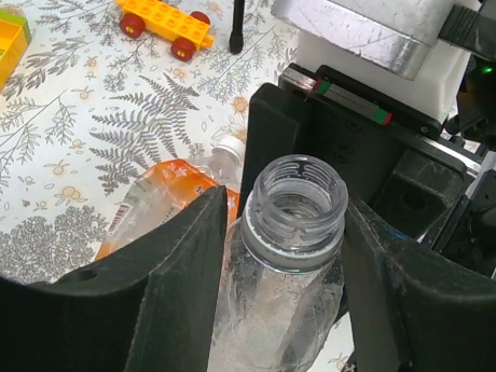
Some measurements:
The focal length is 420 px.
> Estimate the distance from the fingertips to the bottle at column 281, row 276. (Unit: cm) No need to be exact.
3
